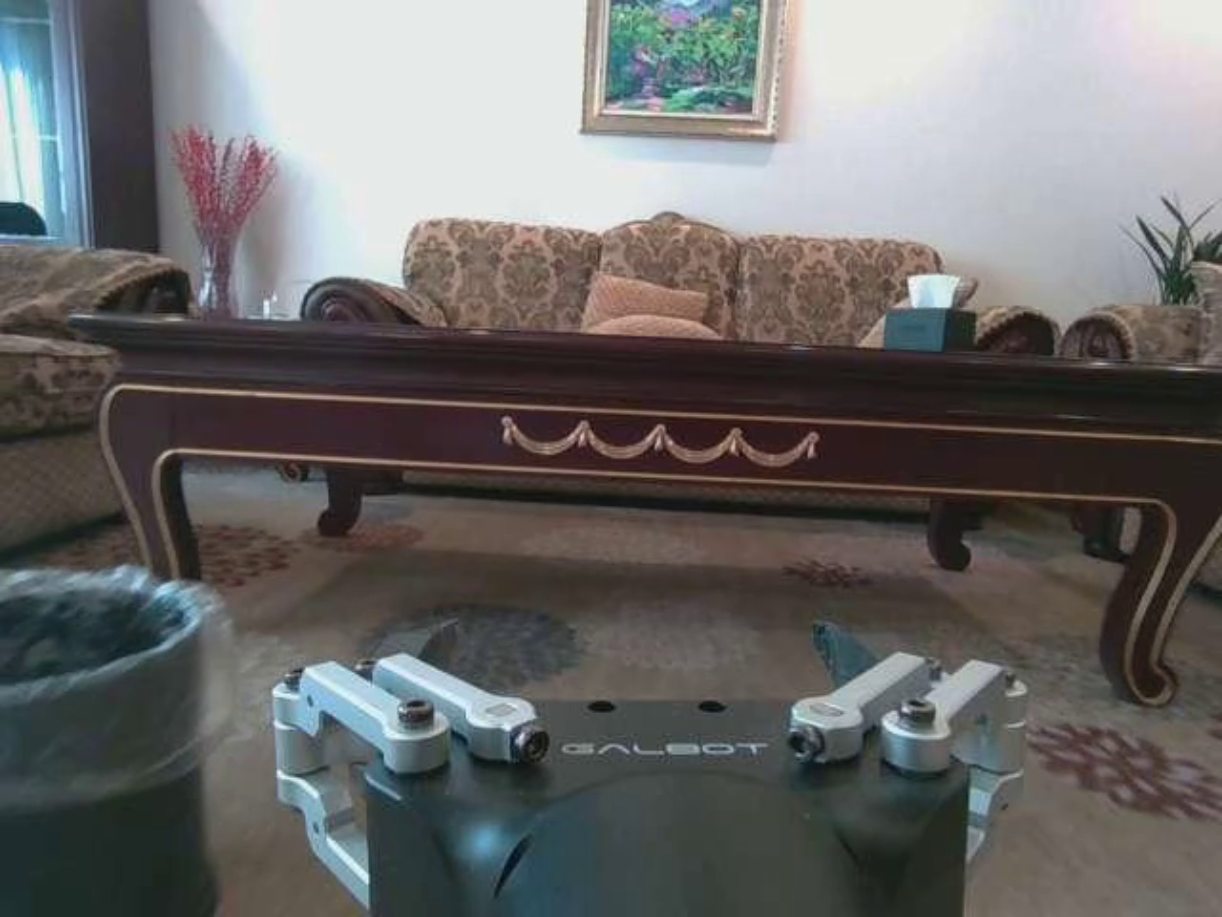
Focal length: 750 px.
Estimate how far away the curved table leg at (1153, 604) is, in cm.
113.4
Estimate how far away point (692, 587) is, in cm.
159.8
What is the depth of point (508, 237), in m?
2.883
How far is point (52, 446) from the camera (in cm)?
156.7
